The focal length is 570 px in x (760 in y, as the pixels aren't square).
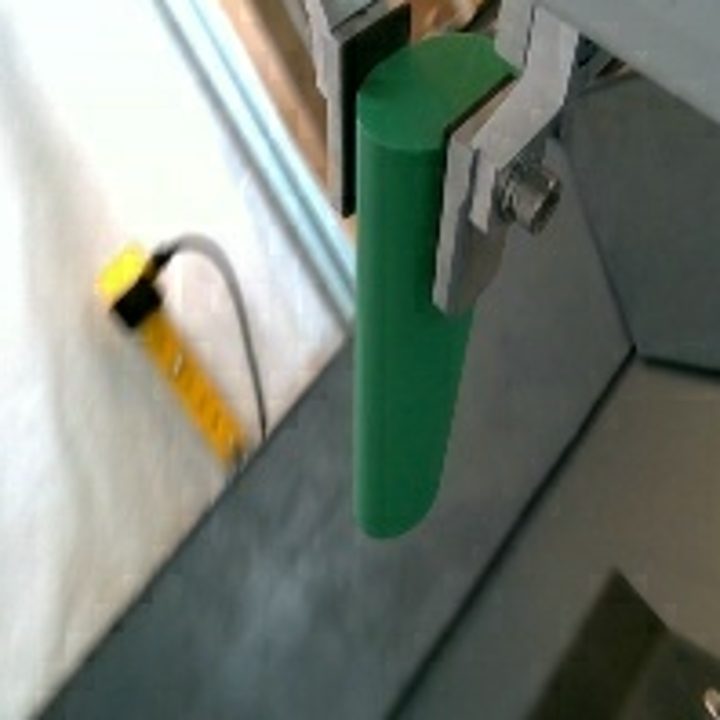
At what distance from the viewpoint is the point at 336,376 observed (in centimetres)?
55.3

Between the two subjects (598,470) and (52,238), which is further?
(52,238)

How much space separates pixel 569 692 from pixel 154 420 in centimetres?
42.7

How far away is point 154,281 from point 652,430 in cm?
43.9

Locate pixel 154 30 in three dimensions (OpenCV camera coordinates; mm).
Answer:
(-199, -239, 548)

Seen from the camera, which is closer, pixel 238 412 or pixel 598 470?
pixel 598 470

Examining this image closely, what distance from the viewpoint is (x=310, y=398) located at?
54.8cm

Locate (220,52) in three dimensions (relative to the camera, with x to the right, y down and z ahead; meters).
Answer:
(-0.136, -0.224, 0.550)

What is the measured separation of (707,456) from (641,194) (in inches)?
8.12

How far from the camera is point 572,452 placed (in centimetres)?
50.9

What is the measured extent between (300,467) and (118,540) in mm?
195

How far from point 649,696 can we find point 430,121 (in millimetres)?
326

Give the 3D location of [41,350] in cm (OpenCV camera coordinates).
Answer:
(-29.4, -0.6, 53.1)

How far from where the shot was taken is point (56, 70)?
1.712 ft

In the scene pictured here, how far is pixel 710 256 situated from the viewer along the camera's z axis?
1.524 feet

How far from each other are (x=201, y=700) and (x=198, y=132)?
39.4cm

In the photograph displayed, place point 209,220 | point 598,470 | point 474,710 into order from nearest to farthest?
point 474,710 → point 598,470 → point 209,220

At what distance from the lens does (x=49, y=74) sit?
52.0 cm

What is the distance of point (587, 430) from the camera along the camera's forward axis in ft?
1.680

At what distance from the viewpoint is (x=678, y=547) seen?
39.1 cm

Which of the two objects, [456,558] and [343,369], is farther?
[343,369]

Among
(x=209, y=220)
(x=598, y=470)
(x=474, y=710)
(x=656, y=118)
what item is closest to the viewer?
(x=474, y=710)

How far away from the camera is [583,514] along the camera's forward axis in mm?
458
